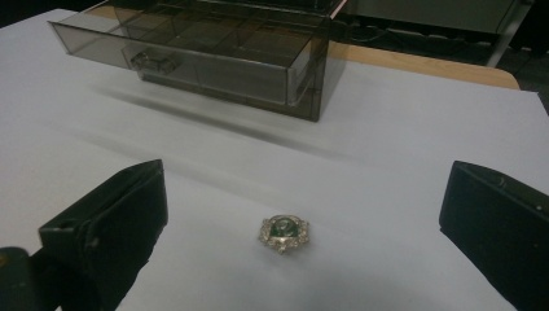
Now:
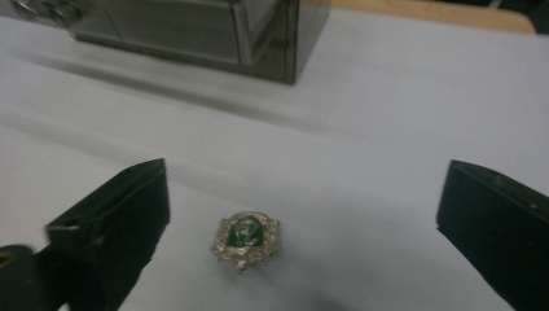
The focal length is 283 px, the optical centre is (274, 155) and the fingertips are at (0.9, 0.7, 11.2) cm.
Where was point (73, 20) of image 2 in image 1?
[170, 71]
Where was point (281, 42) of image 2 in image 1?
[311, 89]
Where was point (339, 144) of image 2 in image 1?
[356, 169]
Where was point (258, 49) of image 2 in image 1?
[299, 95]
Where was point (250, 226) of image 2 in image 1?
[287, 224]
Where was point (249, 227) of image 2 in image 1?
[286, 224]
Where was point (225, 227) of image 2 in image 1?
[267, 224]
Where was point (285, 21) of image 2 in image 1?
[314, 73]
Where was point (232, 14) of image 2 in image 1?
[286, 73]
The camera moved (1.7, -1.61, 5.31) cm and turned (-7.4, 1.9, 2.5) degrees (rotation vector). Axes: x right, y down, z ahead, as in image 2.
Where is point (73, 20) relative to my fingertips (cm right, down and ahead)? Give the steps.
In image 1: (170, 71)
Lens distortion: small
With the camera's turn undone = (170, 71) rotated by (7.4, -1.9, -2.5) degrees = (149, 33)
Shift in x = 149 − 73 = 76 px
Pixels from centre = 149 − 274 = -125 px
Depth = (focal length × move right − pixels from centre × move ahead) / shift = (283 × 1.7 − (-125) × 5.31) / 76 = (481.1 − (-663.75)) / 76 = 1144.85 / 76 = 15.1 cm
Right of the camera ≈ -10.9 cm
Down from the camera ≈ -7.3 cm
From the fingertips = (right, down, depth) − fingertips = (-10.9, -7.3, 15.1) − (0.9, 0.7, 11.2) = (-11.8, -8.0, 3.9) cm
Between the fingers? no
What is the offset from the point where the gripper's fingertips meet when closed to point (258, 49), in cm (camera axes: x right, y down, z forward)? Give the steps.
In image 1: (299, 95)
Lens distortion: small
With the camera's turn undone = (299, 95) rotated by (7.4, -1.9, -2.5) degrees = (287, 55)
Shift in x = 287 − 258 = 29 px
Pixels from centre = 287 − 274 = 13 px
Depth = (focal length × move right − pixels from centre × move ahead) / shift = (283 × 1.7 − 13 × 5.31) / 29 = (481.1 − 69.03) / 29 = 412.07 / 29 = 14.2 cm
Right of the camera = (x − centre x) × depth / focal length = (258 − 274) × 14.2 / 283 = -0.8 cm
Down from the camera = (y − centre y) × depth / focal length = (49 − 155) × 14.2 / 283 = -5.3 cm
From the fingertips = (right, down, depth) − fingertips = (-0.8, -5.3, 14.2) − (0.9, 0.7, 11.2) = (-1.7, -6.0, 3.0) cm
Between the fingers? no
